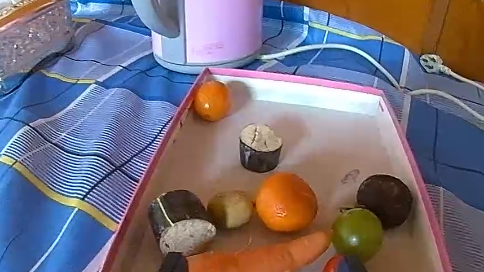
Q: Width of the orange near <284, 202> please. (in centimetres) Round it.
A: 4 centimetres
